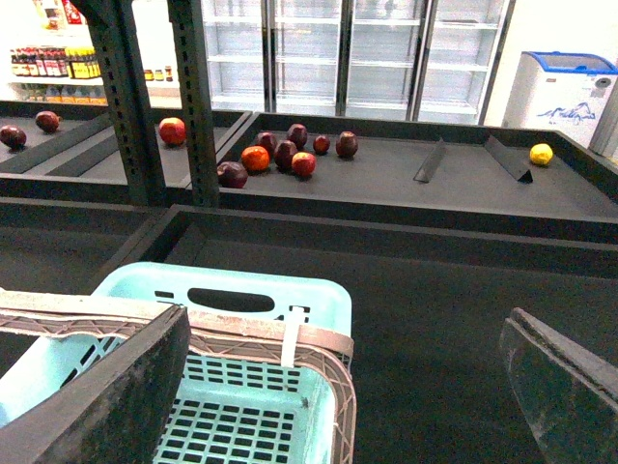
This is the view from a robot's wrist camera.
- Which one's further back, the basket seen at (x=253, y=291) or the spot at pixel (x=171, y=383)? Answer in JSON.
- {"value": "basket seen at (x=253, y=291)"}
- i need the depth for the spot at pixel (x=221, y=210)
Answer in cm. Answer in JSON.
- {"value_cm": 86.1}
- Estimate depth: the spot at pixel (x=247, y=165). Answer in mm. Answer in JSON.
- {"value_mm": 1227}
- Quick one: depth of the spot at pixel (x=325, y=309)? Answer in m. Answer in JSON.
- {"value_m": 0.445}
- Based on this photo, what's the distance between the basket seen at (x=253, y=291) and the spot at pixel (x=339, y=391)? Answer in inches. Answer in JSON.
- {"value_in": 9.6}
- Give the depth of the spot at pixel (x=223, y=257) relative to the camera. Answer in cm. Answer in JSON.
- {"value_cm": 81.9}
